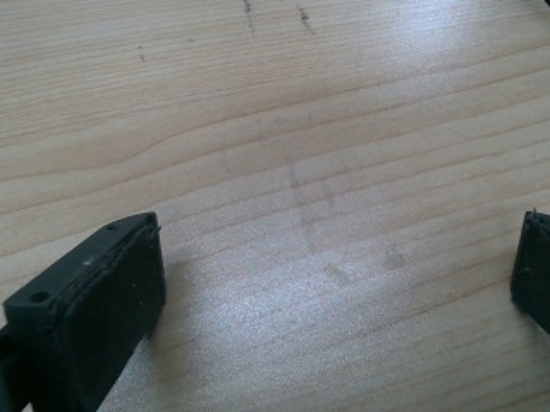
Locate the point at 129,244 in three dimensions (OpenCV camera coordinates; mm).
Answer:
(-29, 8, 77)

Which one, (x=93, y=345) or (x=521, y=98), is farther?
(x=521, y=98)

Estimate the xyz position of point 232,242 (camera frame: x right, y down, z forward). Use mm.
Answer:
(-12, 10, 107)

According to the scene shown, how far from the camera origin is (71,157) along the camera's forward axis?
12.4cm

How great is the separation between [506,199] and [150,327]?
0.344ft

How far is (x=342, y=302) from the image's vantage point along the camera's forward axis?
0.097m

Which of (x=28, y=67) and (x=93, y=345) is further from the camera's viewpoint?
(x=28, y=67)

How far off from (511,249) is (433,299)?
0.027 metres

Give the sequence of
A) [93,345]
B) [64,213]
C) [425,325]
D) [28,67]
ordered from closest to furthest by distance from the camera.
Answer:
[93,345] < [425,325] < [64,213] < [28,67]

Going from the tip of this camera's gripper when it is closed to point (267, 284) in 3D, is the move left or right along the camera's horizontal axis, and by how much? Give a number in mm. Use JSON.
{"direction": "left", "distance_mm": 18}

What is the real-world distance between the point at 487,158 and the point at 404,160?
26 millimetres

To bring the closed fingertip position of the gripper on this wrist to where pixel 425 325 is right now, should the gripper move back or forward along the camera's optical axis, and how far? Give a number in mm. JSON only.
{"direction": "back", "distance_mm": 20}

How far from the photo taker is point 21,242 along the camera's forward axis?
0.111 metres

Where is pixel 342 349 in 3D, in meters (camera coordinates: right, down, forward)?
(0.017, 0.036, 0.092)

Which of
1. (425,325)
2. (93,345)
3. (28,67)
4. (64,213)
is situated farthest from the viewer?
(28,67)

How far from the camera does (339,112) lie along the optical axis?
125 millimetres

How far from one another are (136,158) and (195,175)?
21 millimetres

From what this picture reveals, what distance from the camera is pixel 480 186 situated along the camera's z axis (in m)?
0.109

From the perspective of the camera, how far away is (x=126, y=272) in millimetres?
75

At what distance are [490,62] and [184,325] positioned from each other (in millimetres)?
136

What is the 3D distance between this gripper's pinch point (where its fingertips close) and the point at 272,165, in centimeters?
2.7

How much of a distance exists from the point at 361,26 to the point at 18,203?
0.439ft

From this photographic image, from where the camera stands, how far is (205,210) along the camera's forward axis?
0.367ft

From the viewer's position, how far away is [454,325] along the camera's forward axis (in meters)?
0.092

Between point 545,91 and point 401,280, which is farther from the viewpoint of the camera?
point 545,91

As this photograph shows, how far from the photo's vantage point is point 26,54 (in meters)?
0.147

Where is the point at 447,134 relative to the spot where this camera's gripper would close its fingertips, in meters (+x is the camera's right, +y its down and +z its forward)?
(0.040, -0.031, 0.005)
